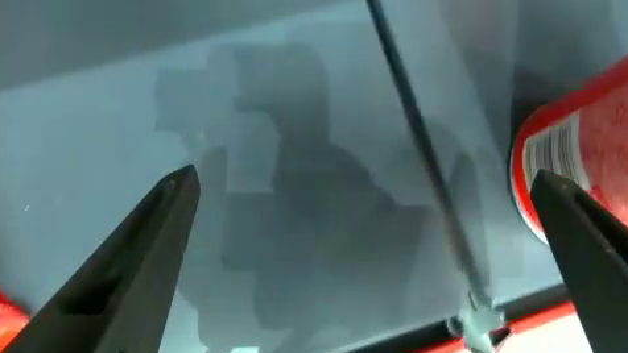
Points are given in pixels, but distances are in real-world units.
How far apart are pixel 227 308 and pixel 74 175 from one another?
0.078 m

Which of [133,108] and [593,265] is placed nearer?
[593,265]

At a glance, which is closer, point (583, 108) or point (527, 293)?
point (583, 108)

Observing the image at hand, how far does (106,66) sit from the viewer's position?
0.589 feet

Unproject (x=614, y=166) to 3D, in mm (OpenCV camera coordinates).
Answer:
(85, -3, 118)

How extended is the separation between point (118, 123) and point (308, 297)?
0.330ft

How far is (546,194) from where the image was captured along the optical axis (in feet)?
0.378

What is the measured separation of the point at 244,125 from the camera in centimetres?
17.4

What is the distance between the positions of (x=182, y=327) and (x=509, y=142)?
14.6 centimetres

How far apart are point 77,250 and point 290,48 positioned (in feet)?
0.373

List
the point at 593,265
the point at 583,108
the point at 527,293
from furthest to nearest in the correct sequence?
the point at 527,293 → the point at 583,108 → the point at 593,265

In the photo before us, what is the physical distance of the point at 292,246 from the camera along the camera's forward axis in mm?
164

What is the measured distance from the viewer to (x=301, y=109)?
0.176 metres

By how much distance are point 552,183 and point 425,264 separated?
0.207 feet

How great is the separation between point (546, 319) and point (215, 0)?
0.185 m

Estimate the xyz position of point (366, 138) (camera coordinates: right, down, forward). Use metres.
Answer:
(0.021, -0.014, 0.173)

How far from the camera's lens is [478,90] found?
178 millimetres

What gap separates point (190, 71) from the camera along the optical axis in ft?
0.587

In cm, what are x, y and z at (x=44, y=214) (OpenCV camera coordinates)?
(-10.1, 1.4, 16.6)

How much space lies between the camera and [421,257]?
6.42 inches

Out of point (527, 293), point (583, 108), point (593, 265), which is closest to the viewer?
point (593, 265)

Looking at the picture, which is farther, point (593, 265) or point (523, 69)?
point (523, 69)

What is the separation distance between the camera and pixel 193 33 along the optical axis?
0.599 ft
